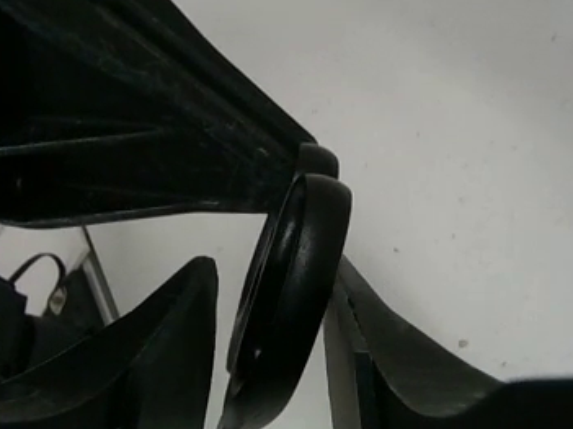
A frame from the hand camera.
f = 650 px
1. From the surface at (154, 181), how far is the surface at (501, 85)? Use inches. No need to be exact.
about 10 inches
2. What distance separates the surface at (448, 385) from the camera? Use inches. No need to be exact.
about 3 inches
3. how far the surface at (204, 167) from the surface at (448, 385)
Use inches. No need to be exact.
about 4 inches
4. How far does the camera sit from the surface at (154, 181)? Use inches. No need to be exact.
about 6 inches
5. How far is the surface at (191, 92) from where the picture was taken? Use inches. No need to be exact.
about 6 inches
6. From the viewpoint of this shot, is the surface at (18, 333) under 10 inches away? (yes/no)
no
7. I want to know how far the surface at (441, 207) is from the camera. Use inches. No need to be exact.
about 14 inches
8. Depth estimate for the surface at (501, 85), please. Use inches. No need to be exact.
about 14 inches
